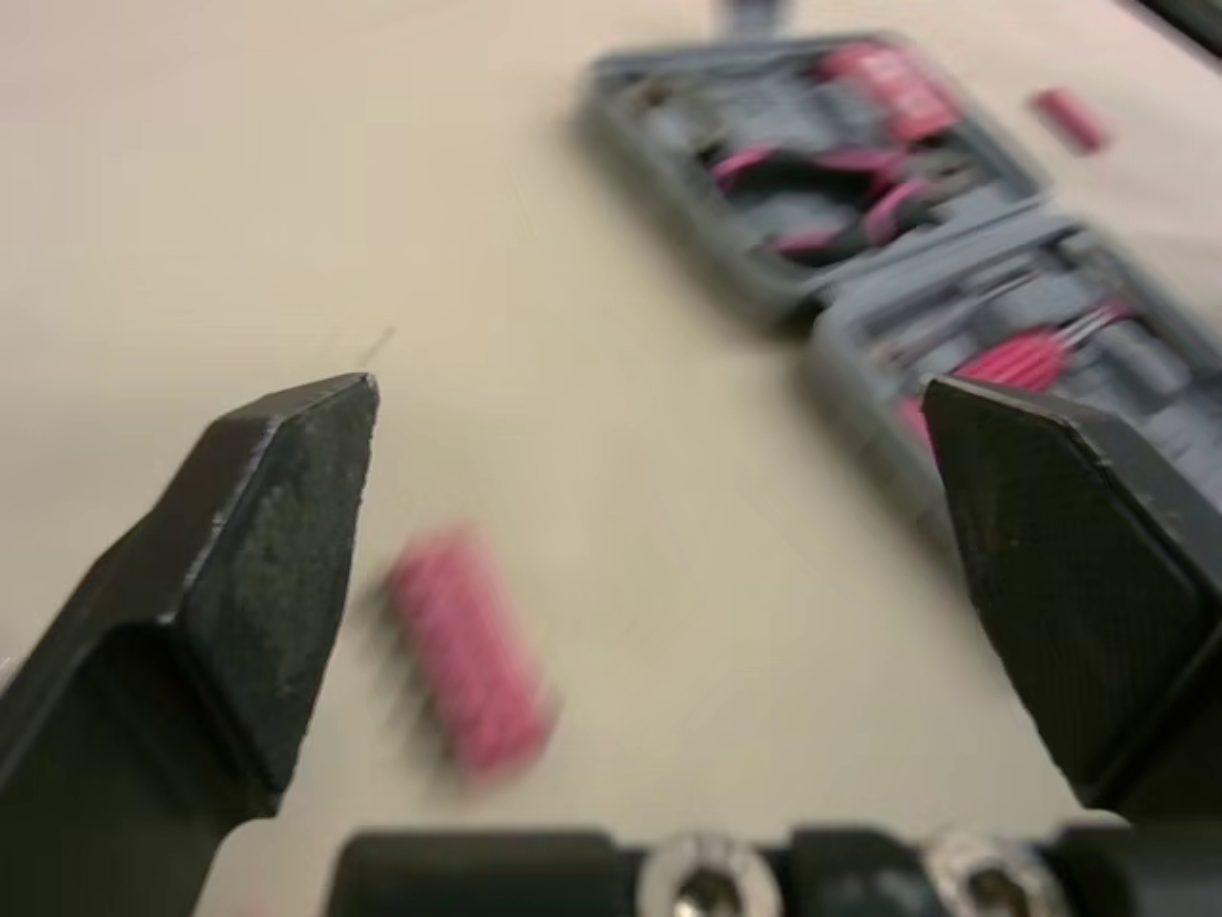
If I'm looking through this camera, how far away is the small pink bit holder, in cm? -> 16.9
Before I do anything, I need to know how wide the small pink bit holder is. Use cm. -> 2.3
